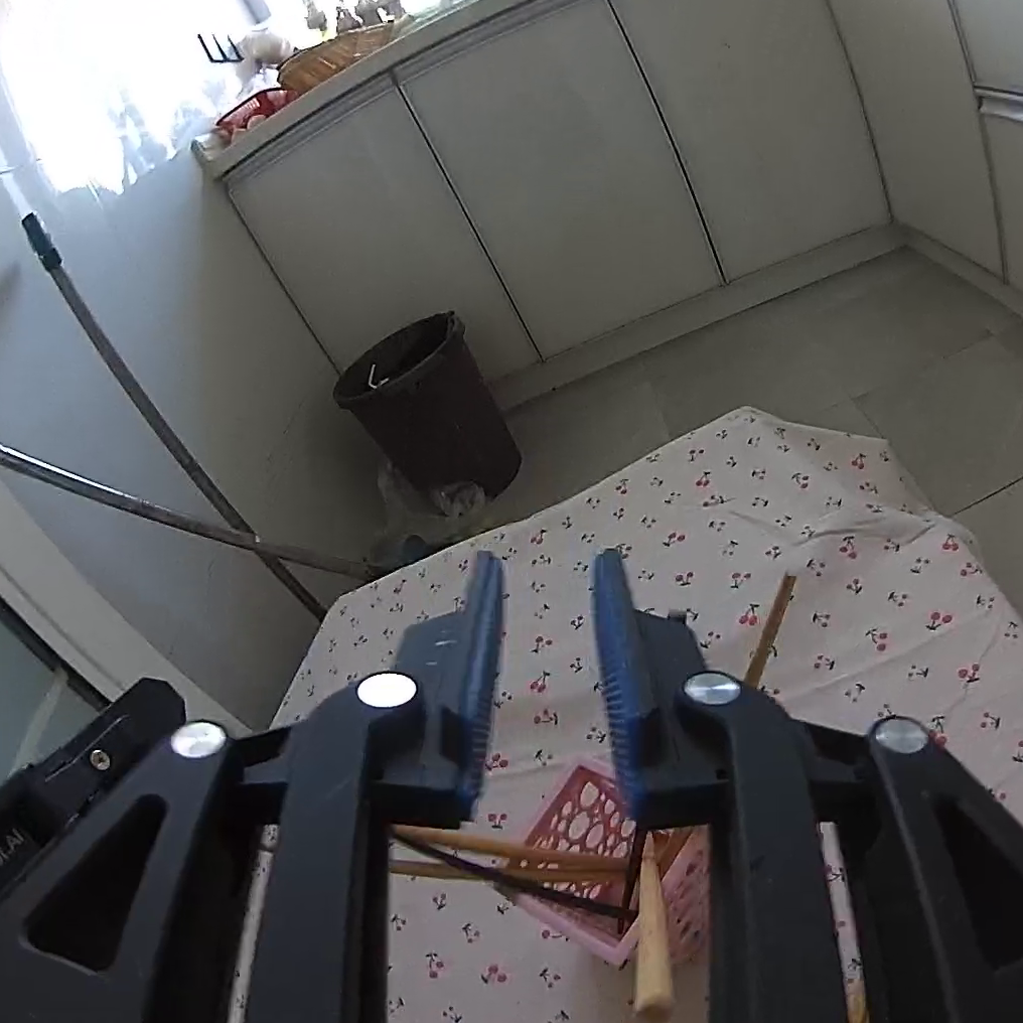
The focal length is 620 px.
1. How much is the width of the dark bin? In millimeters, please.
About 211 millimeters.
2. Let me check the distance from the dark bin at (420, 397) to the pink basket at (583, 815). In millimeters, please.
About 792 millimeters.
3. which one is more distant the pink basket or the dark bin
The dark bin.
